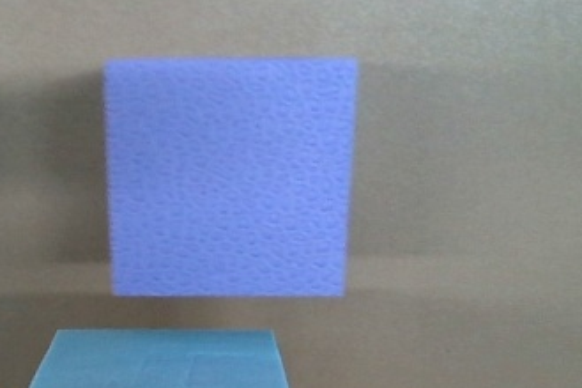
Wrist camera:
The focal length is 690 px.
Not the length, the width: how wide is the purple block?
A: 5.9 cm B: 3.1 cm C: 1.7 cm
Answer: A: 5.9 cm
